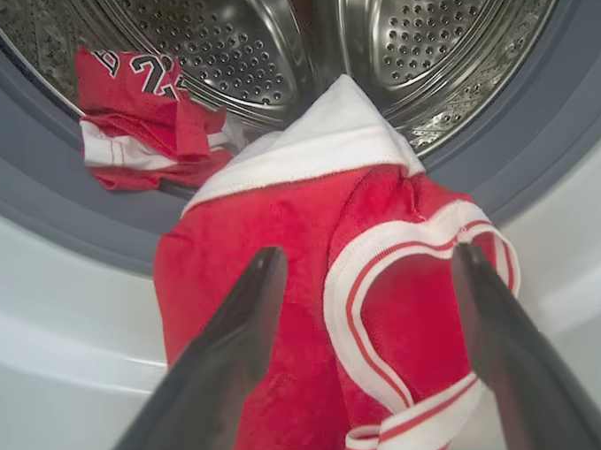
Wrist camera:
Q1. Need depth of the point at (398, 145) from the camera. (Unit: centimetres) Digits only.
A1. 20.5

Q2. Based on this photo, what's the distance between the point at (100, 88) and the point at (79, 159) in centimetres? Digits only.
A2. 4.8

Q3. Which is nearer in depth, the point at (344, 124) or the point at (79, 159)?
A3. point at (344, 124)

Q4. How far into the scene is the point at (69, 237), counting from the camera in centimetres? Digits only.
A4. 23.8

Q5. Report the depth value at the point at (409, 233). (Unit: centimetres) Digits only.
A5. 18.6

